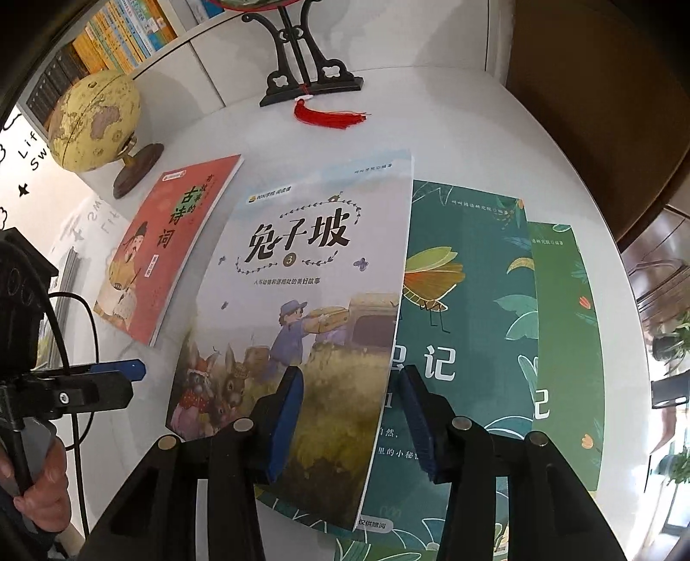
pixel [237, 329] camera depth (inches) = 6
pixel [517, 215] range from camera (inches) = 5
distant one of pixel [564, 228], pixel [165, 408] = pixel [165, 408]
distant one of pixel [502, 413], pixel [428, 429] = pixel [502, 413]
